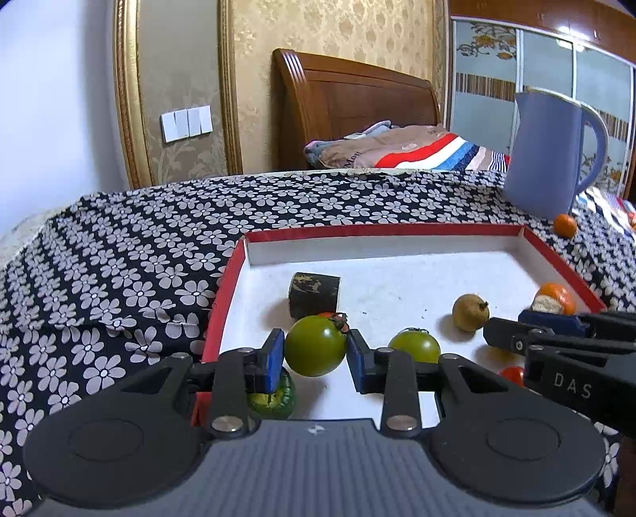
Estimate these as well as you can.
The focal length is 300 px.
Find the depth of pixel 412,88. Measure in mm. Answer in JSON.
=> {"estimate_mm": 1812}
Please determine how far apart pixel 264,274 and pixel 87,257 are. Measure in mm. Answer in JSON.
=> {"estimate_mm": 255}
Measure how far pixel 412,88 and pixel 525,212 are from each other. Measure in mm. Answer in JSON.
=> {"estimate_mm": 1863}
which is nearer, pixel 264,274 or pixel 304,302
Answer in JSON.
=> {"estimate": "pixel 304,302"}
How far does the camera sit from pixel 337,26? Measure in mm. Answer in JSON.
=> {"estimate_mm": 1154}
Tell which is farther away: pixel 87,257 or pixel 525,212. Answer in JSON.
=> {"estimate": "pixel 525,212"}
What's the camera depth reading for pixel 133,388? Measure in mm. Answer in JSON.
=> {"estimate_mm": 71}
